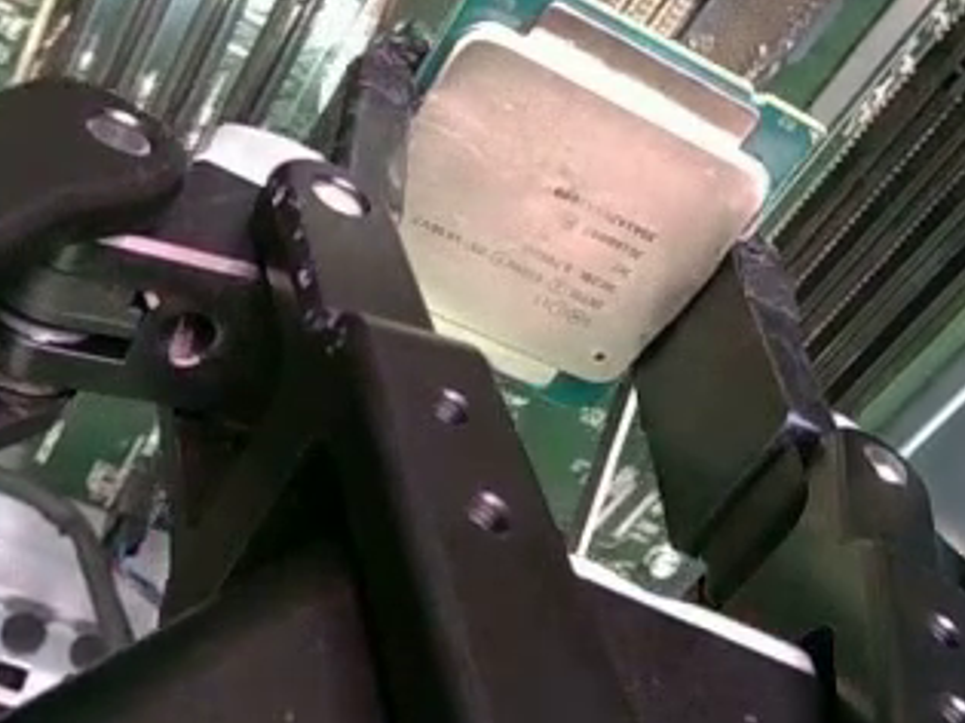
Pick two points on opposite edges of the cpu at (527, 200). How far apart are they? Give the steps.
True span ≈ 4.1 cm
Endpoints: (409, 135), (693, 292)
Span in the image = sqrt((693 - 409)^2 + (292 - 135)^2) = 325 px
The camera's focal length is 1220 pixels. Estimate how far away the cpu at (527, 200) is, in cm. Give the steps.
Depth = focal length * true span / span in the image = 1220 * 4.1 / 325 = 15.4 cm
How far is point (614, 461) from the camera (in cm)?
24.0
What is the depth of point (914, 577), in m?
0.10
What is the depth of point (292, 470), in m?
0.09
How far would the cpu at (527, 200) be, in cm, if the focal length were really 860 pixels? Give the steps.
Depth = focal length * true span / span in the image = 860 * 4.1 / 325 = 10.8 cm
